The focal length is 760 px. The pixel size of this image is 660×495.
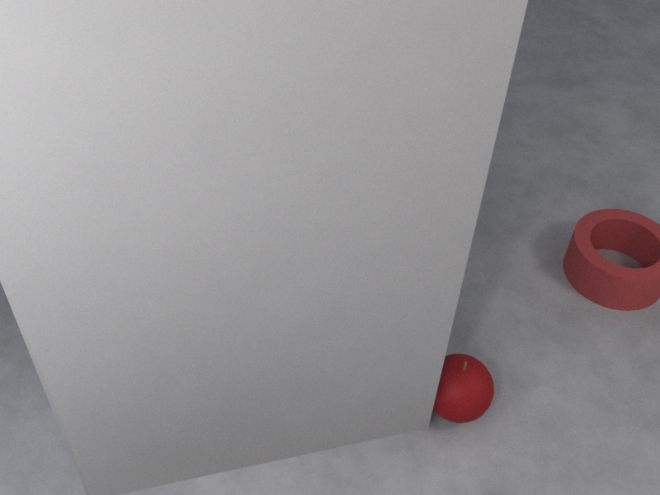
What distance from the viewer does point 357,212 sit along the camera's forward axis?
1.598 ft

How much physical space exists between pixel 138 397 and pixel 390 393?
212 millimetres

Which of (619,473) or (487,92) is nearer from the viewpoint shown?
(487,92)

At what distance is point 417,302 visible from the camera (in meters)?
0.569

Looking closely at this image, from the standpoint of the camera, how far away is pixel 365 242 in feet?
1.669

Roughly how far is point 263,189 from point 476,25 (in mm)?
152

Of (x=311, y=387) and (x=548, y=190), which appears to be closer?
(x=311, y=387)

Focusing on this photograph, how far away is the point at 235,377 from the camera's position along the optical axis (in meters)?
0.578

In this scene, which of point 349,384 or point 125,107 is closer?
point 125,107

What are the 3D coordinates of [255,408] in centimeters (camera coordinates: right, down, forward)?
(-6.0, 13.0, 61.4)

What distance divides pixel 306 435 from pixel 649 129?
69.0cm

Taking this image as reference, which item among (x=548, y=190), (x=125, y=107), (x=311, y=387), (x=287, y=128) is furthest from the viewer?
(x=548, y=190)

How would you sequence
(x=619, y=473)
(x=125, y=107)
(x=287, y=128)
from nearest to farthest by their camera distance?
(x=125, y=107), (x=287, y=128), (x=619, y=473)

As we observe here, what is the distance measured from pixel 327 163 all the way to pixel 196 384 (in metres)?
0.217

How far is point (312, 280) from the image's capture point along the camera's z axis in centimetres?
52.2

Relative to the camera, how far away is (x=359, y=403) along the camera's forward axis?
0.649m

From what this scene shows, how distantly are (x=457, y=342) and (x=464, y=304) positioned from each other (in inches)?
2.09

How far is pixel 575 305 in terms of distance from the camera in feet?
2.697

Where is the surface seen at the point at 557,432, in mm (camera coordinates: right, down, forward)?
(212, 172, 710)

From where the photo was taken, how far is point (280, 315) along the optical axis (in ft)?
1.771

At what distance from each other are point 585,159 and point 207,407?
640mm

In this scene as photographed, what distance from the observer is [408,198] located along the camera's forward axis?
0.490 metres

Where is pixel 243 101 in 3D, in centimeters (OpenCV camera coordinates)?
(-4.6, -7.8, 40.7)
